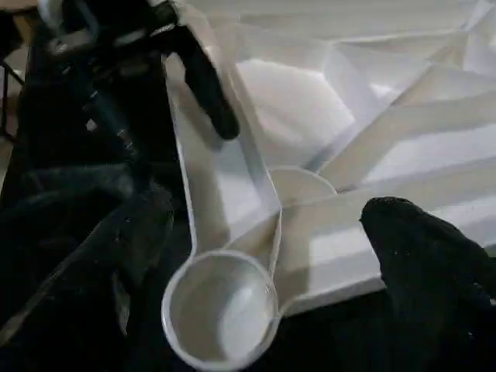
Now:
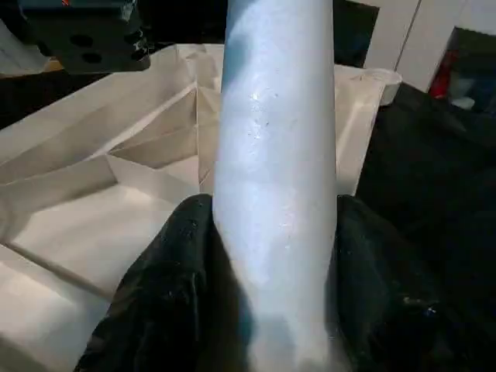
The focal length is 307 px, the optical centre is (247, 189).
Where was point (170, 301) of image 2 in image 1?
on the gripper
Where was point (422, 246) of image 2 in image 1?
out of view
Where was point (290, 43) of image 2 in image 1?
out of view
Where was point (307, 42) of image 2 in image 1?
out of view
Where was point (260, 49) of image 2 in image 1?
out of view
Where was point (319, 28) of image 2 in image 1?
out of view
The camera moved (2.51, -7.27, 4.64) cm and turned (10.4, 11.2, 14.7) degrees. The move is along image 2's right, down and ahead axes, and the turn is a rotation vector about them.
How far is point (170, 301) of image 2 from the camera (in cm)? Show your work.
Same point in image 1: it moves with the camera, so can't triangulate
Depth ~ 6.2 cm
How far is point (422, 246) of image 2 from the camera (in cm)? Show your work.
Same point in image 1: out of view, so can't triangulate
Depth ~ 25.7 cm
